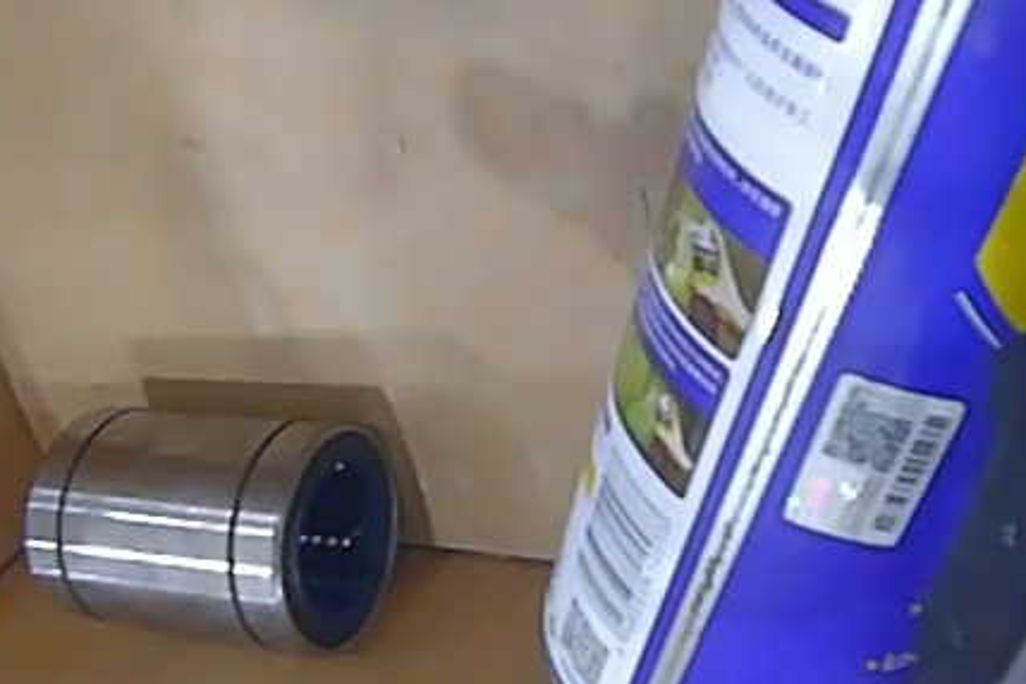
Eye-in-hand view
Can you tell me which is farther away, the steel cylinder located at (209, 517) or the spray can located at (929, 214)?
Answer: The steel cylinder
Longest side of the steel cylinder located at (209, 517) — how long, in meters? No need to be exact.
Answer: 0.09 meters
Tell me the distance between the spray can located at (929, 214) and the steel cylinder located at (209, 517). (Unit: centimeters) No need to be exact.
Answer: 17 centimeters
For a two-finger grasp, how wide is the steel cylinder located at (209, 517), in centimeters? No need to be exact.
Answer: 5 centimeters
